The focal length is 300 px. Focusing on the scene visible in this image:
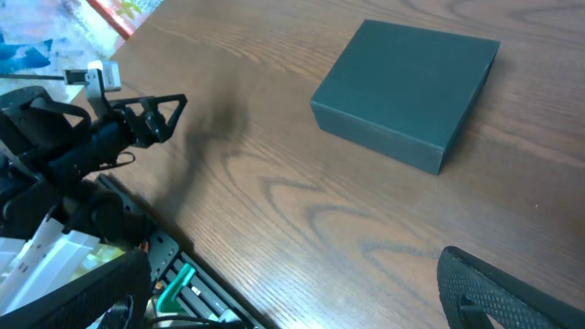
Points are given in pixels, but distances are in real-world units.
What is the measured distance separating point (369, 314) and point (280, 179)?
24.1 centimetres

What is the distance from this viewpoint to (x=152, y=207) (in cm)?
57.1

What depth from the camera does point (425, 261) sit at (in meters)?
0.383

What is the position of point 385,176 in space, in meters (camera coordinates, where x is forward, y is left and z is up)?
(0.449, -0.144, -0.021)

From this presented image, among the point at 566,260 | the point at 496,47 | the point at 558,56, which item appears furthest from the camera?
the point at 558,56

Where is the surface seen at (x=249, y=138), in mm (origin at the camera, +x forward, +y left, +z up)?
(566, 76, 47)

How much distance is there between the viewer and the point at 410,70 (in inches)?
16.40

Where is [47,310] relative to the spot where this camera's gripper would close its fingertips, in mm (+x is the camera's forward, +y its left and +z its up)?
(-36, 48, 5)

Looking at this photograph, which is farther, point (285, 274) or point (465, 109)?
point (285, 274)

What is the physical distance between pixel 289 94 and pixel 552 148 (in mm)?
415

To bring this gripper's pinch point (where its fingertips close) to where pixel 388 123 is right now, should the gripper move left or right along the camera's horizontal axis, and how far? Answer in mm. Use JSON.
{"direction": "right", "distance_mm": 131}

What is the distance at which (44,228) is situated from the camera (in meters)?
0.358

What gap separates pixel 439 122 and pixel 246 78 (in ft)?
1.355

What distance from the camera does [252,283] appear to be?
44.4cm

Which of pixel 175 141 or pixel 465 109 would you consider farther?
pixel 175 141

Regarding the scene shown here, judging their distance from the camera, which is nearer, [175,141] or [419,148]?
[419,148]

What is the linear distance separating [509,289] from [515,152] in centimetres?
43.1

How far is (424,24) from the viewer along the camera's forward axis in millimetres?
550

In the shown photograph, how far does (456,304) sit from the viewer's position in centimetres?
8.5

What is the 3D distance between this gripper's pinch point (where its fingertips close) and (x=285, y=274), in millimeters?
363

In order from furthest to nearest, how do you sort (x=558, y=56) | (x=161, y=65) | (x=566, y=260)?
1. (x=161, y=65)
2. (x=558, y=56)
3. (x=566, y=260)

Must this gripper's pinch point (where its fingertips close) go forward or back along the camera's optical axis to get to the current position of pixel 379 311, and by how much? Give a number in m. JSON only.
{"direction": "forward", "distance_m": 0.281}

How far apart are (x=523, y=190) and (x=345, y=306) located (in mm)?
276

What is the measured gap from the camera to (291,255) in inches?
17.45

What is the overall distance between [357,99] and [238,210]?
266 millimetres

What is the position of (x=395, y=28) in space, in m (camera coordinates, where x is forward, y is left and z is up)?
(0.459, -0.164, 0.209)

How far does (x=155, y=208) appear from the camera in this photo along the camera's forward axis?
56.7 cm
